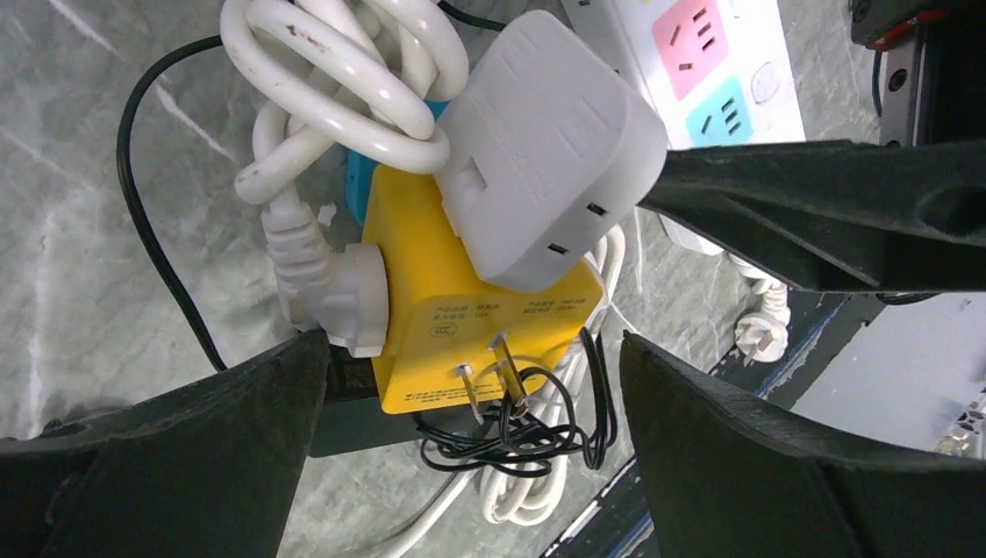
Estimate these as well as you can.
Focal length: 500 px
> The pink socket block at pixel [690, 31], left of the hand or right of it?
Right
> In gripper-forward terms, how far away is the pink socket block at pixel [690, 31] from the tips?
0.12 m
